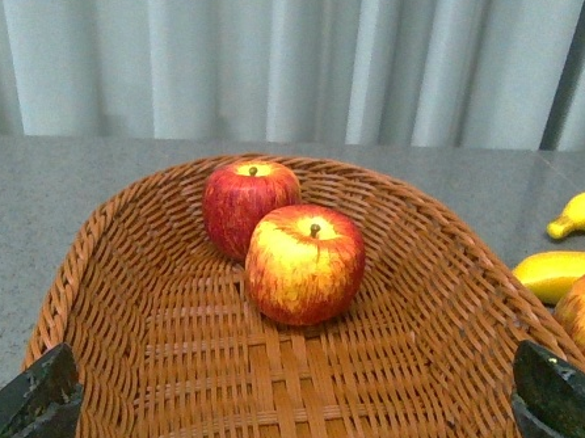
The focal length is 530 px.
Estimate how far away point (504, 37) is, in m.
0.606
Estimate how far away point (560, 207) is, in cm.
51.0
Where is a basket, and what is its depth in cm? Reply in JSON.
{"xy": [360, 428], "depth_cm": 25.6}
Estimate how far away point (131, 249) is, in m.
0.348
